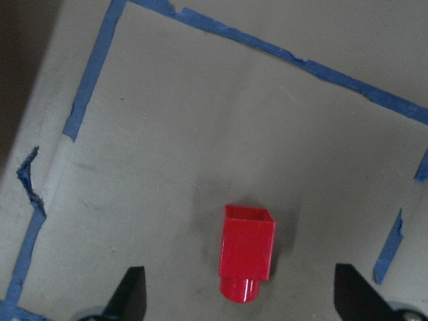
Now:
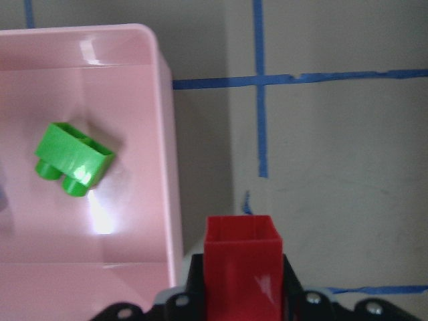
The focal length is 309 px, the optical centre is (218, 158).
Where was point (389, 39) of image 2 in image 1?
[329, 16]
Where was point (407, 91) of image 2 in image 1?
[323, 104]
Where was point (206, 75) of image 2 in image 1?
out of view
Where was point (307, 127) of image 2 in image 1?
[161, 90]
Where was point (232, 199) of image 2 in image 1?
[9, 148]
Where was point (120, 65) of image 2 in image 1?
out of view
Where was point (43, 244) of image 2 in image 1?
out of view
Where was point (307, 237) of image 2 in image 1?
[98, 253]
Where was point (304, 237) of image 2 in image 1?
[93, 251]
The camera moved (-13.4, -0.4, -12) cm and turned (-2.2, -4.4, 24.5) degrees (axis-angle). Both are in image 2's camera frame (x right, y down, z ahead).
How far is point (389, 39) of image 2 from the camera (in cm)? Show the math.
Match in image 1: (329, 16)
Lens distortion: small
Without the rotation = (329, 16) rotated by (2.2, 4.4, -24.5) degrees = (283, -42)
Parallax in x = 283 − 389 = -106 px
Pixels from centre = 283 − 218 = 65 px
Depth = (focal length × move right − pixels from centre × move ahead) / parallax = (309 × (-13.4) − 65 × (-12)) / (-106) = (-4140.6 − (-780)) / (-106) = -3360.6 / (-106) = 31.7 cm
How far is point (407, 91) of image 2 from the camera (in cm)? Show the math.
Match in image 1: (323, 104)
Lens distortion: small
Without the rotation = (323, 104) rotated by (2.2, 4.4, -24.5) degrees = (315, 45)
Parallax in x = 315 − 407 = -92 px
Pixels from centre = 315 − 218 = 97 px
Depth = (focal length × move right − pixels from centre × move ahead) / parallax = (309 × (-13.4) − 97 × (-12)) / (-92) = (-4140.6 − (-1164)) / (-92) = -2976.6 / (-92) = 32.4 cm
